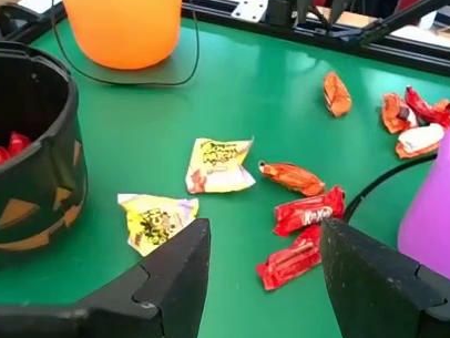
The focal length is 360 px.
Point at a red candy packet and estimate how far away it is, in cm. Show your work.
Position in the image: (297, 258)
Opposite edges: (286, 248), (303, 272)
Size in the image = sqrt((303 - 286)^2 + (272 - 248)^2) = 29 px
Actual size: about 2.6 cm
Distance = focal length * actual size / size in the image = 360 * 2.6 / 29 = 32.3 cm
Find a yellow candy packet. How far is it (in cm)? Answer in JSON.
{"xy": [218, 175], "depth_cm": 38.4}
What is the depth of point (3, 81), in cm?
32.7
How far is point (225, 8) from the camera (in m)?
0.672
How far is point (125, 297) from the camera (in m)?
0.061
